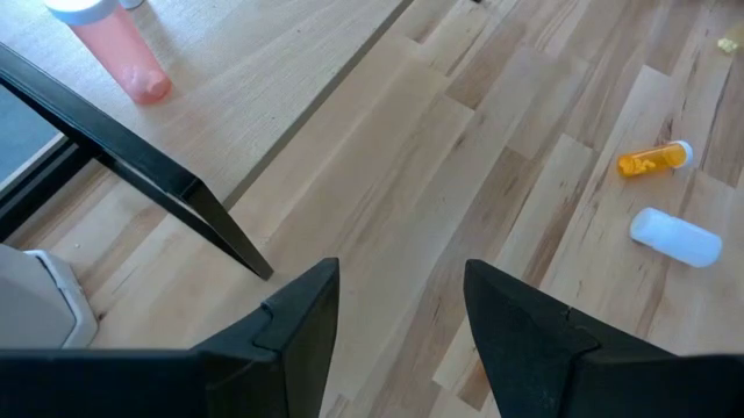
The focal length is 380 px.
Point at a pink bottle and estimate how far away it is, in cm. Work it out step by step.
Position in the image: (113, 49)
Edge pixels: (95, 57), (133, 22)
Size in pixels = √((133 - 95)² + (57 - 22)²) = 52 px
Physical size ≈ 2.4 cm
Distance from the camera = focal length × physical size / size in pixels = 380 × 2.4 / 52 = 17.5 cm
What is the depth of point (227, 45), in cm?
22.0
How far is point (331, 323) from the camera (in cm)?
9.3
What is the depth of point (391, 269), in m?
0.328
